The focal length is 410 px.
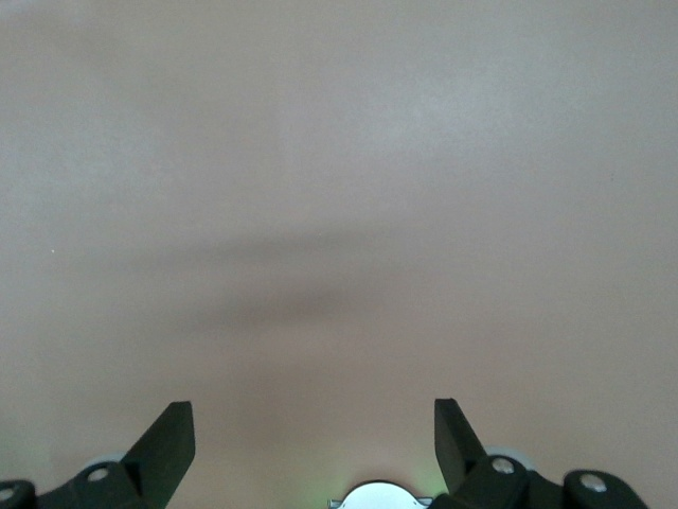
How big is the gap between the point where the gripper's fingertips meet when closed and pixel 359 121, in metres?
0.503

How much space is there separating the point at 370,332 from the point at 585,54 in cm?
50.2

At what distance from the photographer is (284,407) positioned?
0.709 m

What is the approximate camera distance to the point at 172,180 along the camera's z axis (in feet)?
2.095

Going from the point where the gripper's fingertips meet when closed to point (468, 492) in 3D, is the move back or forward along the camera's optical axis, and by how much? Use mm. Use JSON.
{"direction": "back", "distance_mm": 69}

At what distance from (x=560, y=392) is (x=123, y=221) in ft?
2.500

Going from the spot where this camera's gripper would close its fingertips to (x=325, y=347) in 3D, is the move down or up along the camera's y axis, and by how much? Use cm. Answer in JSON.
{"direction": "down", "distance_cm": 9.1}

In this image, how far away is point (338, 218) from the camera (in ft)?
2.066

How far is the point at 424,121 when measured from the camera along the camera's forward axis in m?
0.588

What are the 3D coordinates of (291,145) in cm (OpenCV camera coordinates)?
(-7.4, -16.5, 61.2)

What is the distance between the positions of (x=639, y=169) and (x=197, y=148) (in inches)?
25.44

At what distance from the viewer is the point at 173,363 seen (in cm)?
70.8

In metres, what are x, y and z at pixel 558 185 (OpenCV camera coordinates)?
(0.315, -0.103, 0.591)

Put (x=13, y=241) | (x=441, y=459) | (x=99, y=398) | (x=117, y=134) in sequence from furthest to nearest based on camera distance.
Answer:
(x=99, y=398) > (x=13, y=241) > (x=117, y=134) > (x=441, y=459)

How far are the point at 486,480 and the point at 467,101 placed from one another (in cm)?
56.9

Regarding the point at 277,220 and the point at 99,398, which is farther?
the point at 99,398

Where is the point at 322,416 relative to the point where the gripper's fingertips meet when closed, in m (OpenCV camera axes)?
(-0.022, 0.217, 0.543)

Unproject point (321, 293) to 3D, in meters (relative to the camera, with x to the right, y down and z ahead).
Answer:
(-0.032, 0.059, 0.658)

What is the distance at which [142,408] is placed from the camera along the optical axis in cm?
73.3

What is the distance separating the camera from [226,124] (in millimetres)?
613

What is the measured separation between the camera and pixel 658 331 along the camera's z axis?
2.048 feet

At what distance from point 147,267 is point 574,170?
0.676m

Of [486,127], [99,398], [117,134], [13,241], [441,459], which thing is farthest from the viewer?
[99,398]

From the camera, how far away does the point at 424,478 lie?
2.355 feet

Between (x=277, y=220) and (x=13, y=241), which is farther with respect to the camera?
(x=13, y=241)

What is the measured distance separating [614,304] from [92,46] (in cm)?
87.8
